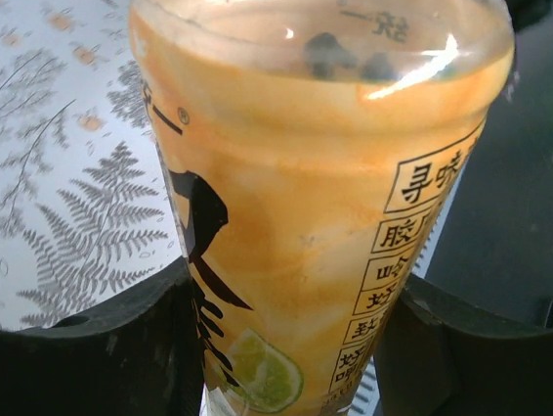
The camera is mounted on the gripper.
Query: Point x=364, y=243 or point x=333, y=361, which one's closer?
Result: Point x=364, y=243.
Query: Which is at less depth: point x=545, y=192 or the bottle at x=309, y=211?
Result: The bottle at x=309, y=211.
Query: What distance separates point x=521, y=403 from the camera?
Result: 5.0 cm.
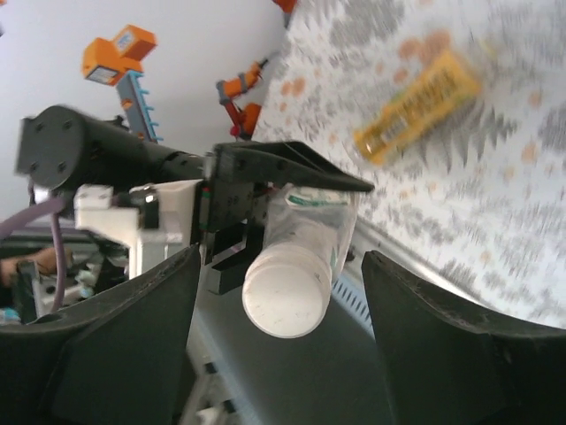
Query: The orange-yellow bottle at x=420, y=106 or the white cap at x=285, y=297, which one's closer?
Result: The white cap.
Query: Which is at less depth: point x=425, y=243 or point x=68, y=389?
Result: Point x=68, y=389.
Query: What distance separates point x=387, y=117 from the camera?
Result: 43.7 cm.
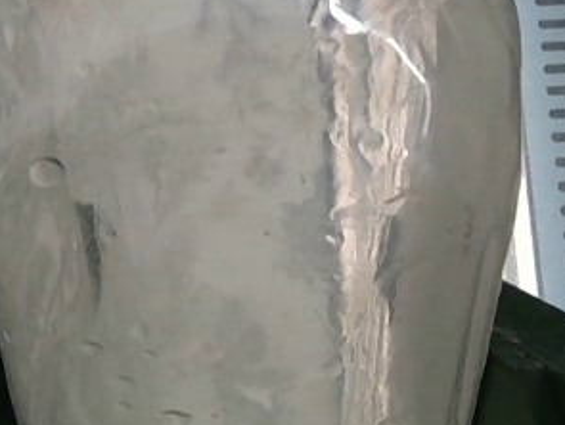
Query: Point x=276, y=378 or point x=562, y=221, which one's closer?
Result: Point x=276, y=378.
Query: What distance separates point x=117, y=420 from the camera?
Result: 8.2 cm.
